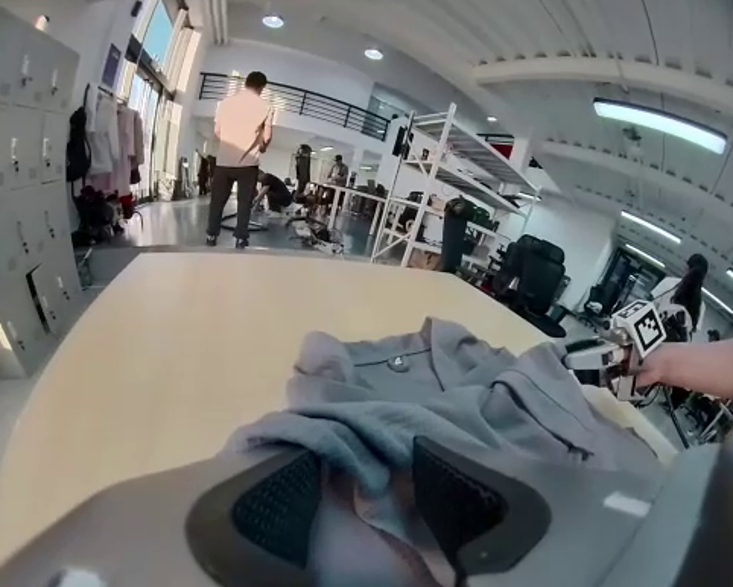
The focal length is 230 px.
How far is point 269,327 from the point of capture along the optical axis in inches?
11.54

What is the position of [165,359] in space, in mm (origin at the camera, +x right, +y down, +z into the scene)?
(-217, 64, 191)

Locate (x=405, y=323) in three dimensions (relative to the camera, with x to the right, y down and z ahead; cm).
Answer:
(7.0, 5.3, 40.5)

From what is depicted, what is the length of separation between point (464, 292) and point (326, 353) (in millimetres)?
610

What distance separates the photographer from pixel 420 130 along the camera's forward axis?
223.0 cm

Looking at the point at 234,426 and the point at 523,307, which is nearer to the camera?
the point at 234,426

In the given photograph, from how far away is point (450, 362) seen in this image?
0.296 metres

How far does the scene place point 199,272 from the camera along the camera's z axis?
0.390 metres

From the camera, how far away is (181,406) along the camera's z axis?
0.491 feet

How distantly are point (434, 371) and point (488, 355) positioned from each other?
116mm

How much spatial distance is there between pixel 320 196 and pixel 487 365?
3567 mm

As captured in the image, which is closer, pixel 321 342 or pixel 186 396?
pixel 186 396

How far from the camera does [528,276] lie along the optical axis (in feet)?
6.838

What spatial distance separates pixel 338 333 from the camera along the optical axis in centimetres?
32.2

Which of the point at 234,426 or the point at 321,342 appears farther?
the point at 321,342

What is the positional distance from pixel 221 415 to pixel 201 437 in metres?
0.025

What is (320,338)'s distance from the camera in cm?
25.3
